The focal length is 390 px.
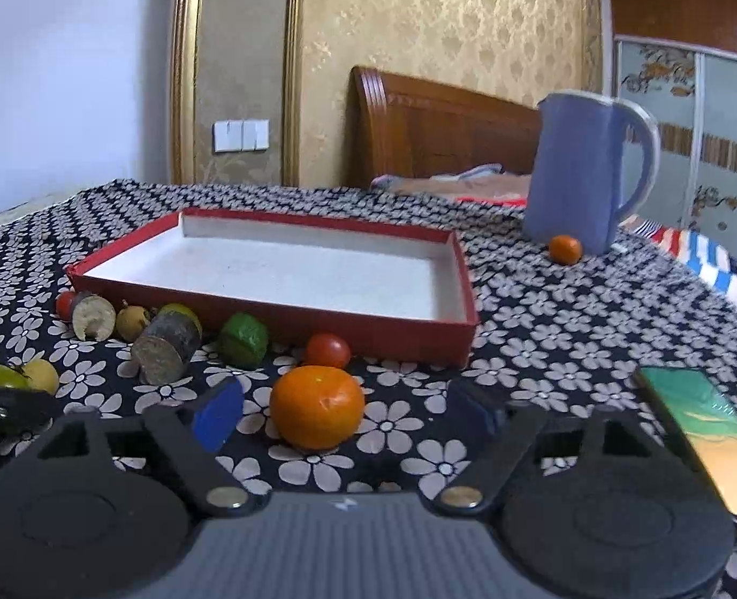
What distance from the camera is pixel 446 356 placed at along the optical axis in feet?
0.826

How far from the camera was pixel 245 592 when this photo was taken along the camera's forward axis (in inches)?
1.46

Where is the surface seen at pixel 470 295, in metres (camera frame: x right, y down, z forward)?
(0.072, -0.002, 0.277)

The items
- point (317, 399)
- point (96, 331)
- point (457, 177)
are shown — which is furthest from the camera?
point (457, 177)

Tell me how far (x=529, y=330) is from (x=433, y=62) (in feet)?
5.126

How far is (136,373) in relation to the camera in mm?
207

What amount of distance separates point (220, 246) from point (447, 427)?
1.075ft

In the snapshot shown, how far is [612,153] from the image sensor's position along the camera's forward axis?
46.0cm

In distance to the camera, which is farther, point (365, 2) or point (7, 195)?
point (365, 2)

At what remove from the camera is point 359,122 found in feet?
4.352

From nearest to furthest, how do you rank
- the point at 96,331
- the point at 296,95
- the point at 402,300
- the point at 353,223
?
the point at 96,331, the point at 402,300, the point at 353,223, the point at 296,95

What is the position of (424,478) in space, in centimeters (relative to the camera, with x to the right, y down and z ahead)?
(2.5, 7.9, 16.2)

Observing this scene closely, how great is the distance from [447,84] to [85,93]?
54.48 inches

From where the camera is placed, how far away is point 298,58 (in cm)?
107.8

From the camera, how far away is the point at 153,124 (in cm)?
98.6

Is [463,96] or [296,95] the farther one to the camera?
[463,96]

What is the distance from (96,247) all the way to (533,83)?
2.310m

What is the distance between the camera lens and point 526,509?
5.2 cm

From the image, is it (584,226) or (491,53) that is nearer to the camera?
(584,226)

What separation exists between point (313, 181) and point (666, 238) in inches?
69.14

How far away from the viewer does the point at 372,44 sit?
1271mm

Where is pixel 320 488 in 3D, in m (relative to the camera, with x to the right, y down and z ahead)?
(-0.019, 0.080, 0.155)

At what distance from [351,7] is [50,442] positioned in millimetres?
1543
